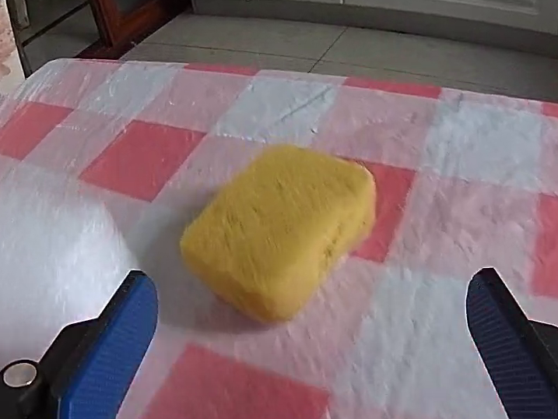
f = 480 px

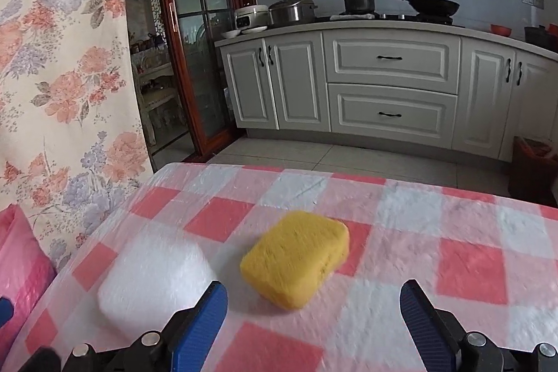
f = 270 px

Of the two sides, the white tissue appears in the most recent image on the left.
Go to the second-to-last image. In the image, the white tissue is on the left.
